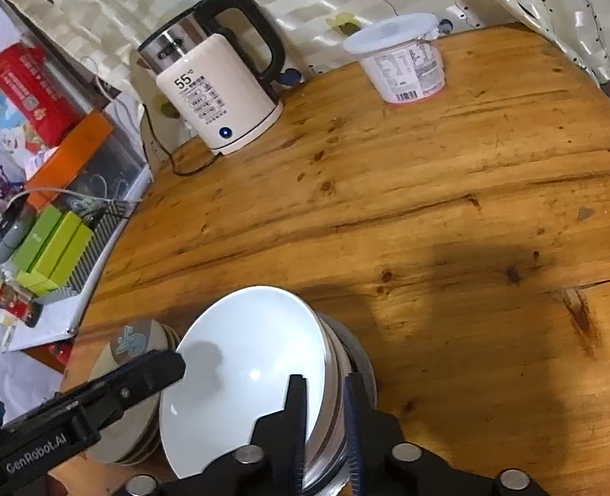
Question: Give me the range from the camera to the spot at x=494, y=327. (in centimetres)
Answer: Maybe 18.5 centimetres.

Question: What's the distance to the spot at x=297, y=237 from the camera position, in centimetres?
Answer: About 32.9 centimetres.

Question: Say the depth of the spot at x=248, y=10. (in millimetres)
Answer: 430 millimetres, roughly.

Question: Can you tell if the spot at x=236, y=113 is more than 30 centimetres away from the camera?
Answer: Yes

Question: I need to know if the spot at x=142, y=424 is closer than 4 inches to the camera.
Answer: No

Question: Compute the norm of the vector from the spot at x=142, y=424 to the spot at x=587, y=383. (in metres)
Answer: Around 0.310 metres.

